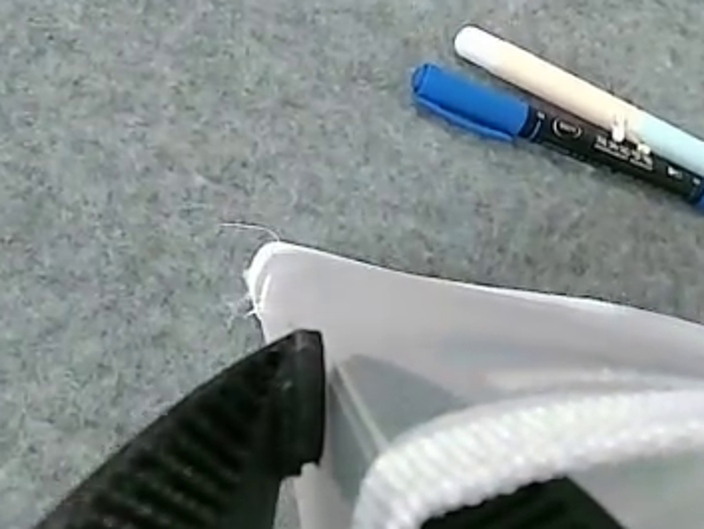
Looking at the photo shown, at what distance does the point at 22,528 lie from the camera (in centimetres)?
25.0

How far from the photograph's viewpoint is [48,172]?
0.255 metres

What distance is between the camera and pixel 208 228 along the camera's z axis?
26.5 cm

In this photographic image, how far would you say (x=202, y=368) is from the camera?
0.263 metres

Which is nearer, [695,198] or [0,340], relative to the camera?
[0,340]

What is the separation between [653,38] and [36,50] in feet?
0.651

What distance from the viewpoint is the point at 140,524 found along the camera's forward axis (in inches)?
3.85

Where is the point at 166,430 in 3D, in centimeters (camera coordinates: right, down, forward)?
(-2.3, 2.1, 11.5)

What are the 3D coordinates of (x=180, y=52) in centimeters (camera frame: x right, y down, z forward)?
(-5.1, -6.2, 26.5)

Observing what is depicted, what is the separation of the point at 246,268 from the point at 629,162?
132 mm

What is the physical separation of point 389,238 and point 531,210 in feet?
0.161

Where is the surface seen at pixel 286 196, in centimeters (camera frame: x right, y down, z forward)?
(-2.0, -2.0, 27.1)

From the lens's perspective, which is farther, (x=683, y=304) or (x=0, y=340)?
(x=683, y=304)

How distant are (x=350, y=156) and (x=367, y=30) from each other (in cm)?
4.0

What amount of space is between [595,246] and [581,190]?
1.9cm

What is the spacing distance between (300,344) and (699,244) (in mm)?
213

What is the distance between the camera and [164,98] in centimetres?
26.4

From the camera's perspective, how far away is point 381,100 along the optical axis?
0.918ft

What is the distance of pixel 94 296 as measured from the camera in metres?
0.257

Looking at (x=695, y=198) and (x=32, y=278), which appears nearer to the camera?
(x=32, y=278)

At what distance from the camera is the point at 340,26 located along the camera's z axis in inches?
10.93
